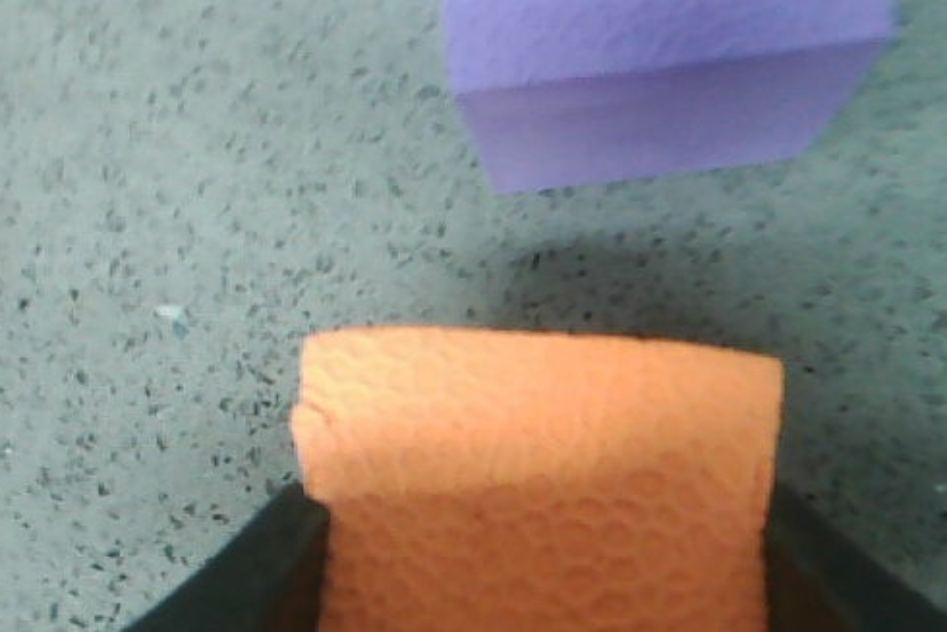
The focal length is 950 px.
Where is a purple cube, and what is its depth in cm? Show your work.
Position in the image: (631, 41)
Endpoints: (449, 49), (882, 49)
Apparent size = 882 - 449 = 433 px
Real size ≈ 5.9 cm
Distance from the camera = focal length * real size / apparent size = 950 * 5.9 / 433 = 12.9 cm
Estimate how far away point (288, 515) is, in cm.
10.4
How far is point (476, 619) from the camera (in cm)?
10.1
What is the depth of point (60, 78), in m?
0.197
